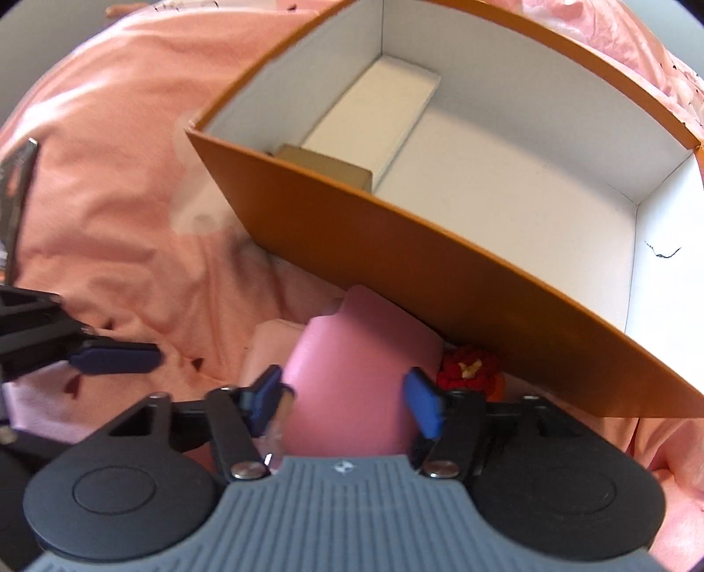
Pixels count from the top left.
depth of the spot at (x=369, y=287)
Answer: I'd estimate 177 millimetres.
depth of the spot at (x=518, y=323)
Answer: I'd estimate 124 millimetres.
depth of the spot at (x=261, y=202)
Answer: I'd estimate 148 millimetres.
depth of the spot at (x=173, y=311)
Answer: I'd estimate 179 millimetres.
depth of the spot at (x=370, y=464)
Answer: I'd estimate 58 millimetres.
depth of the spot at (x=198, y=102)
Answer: I'd estimate 200 millimetres.
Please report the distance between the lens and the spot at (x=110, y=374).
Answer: 138 millimetres from the camera.
